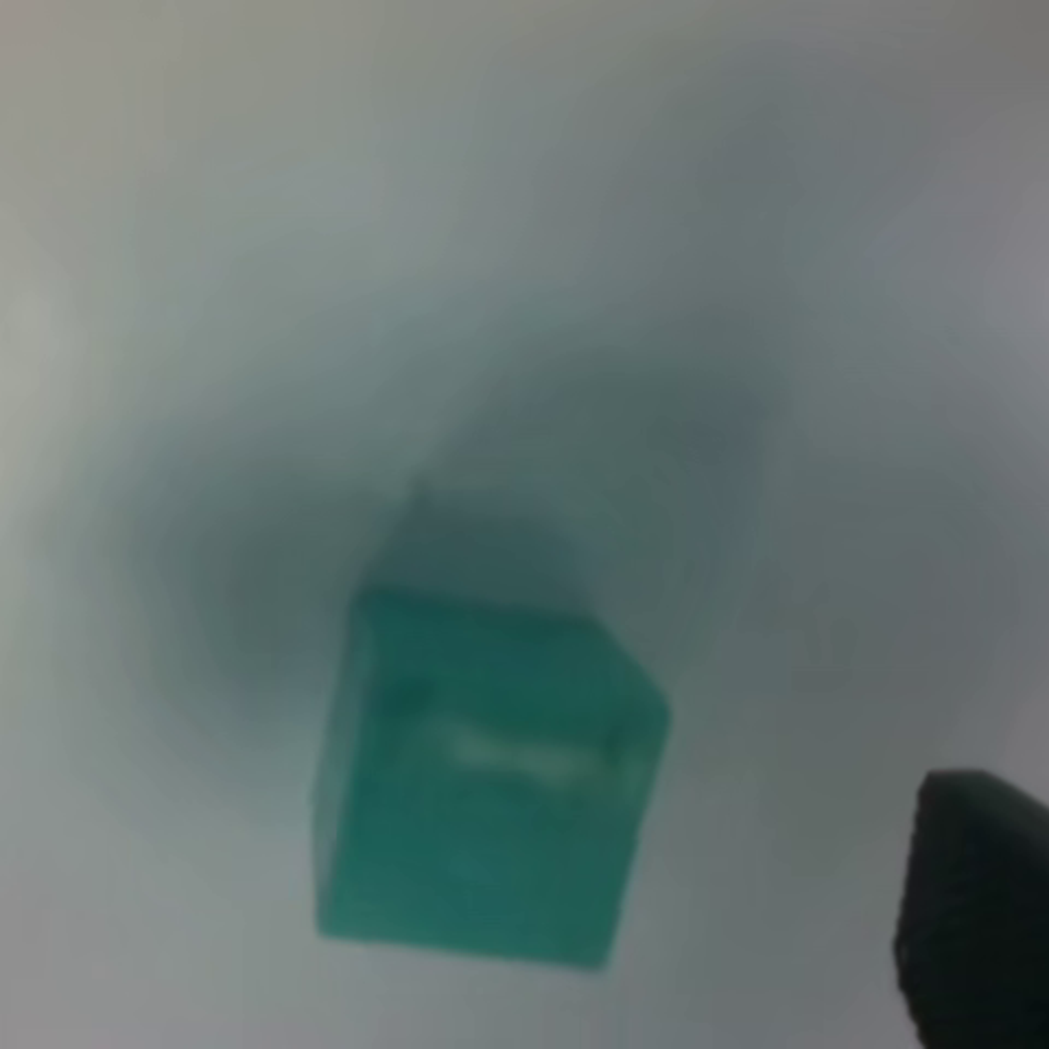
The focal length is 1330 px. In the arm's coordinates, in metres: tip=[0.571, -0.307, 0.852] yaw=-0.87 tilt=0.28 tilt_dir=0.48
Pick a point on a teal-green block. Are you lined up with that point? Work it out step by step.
Teal-green block: pixel (486, 770)
Where the gripper would land: (345, 677)
Error right in the image ≈ 0.017 m
Error up in the image ≈ -0.006 m
Image right, in the arm's axes = (cos(yaw), sin(yaw)) = (cos(-0.87), sin(-0.87)) = (0.645, -0.764)
Image up, in the arm's axes = (-sin(yaw), cos(yaw)) = (0.764, 0.645)
Move = error right × image right + error up × image up = 0.017 × (0.645, -0.764) + (-0.006) × (0.764, 0.645) = (0.006, -0.017) m
Target = tip + move = (0.571, -0.307) + (0.006, -0.017) = (0.577, -0.324) m
Distance to move = √(0.006² + (-0.017)²) = 0.018 m
Lined up (within 0.02 m)? 0.018 < 0.02, so yes
